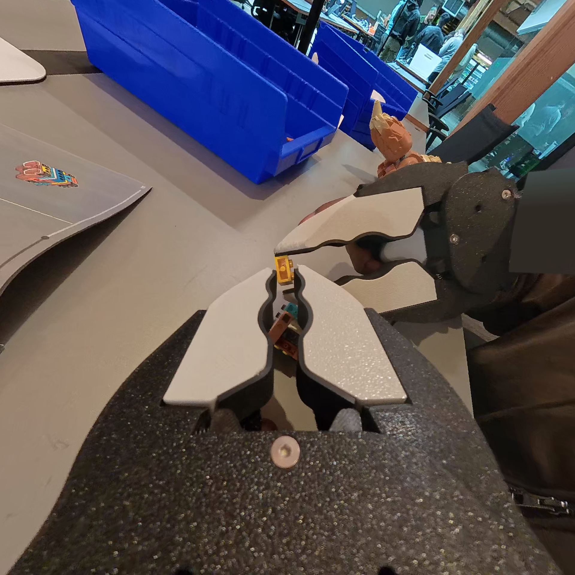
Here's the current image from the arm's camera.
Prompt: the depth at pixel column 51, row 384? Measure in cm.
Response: approx. 12.8 cm

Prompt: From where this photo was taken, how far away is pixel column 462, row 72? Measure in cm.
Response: approx. 437.3 cm

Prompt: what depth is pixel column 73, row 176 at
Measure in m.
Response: approx. 0.197 m

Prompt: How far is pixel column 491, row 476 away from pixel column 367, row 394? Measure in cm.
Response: approx. 2.7 cm

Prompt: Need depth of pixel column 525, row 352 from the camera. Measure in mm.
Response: approx. 255 mm

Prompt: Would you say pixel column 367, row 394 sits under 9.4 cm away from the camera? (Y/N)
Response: Y

